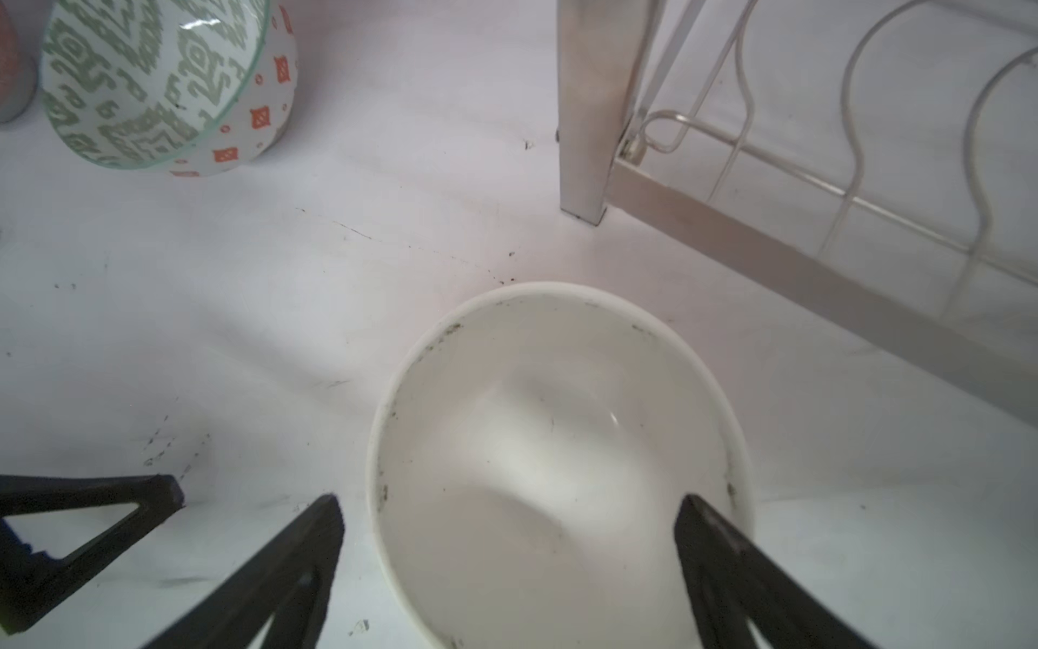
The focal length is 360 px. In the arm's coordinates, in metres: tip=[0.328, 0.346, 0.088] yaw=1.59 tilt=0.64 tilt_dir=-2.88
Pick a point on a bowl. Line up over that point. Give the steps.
Bowl: at (553, 420)
Going straight down, the gripper lands at: (530, 448)
Gap right in the image ≈ 0.011 m
Gap up in the image ≈ 0.012 m
Image right, in the arm's axes = (cos(yaw), sin(yaw)) = (cos(1.59), sin(1.59)) = (-0.019, 1.000)
Image up, in the arm's axes = (-sin(yaw), cos(yaw)) = (-1.000, -0.019)
Move = gap right * image right + gap up * image up = 0.011 * (-0.019, 1.000) + 0.012 * (-1.000, -0.019) = (-0.012, 0.011) m
New position = tip + move = (0.328, 0.346) + (-0.012, 0.011) = (0.316, 0.357) m
Length of the move = sqrt((-0.012)^2 + 0.011^2) = 0.016 m
Already lined up (within 0.02 m)? 0.016 < 0.02, so yes
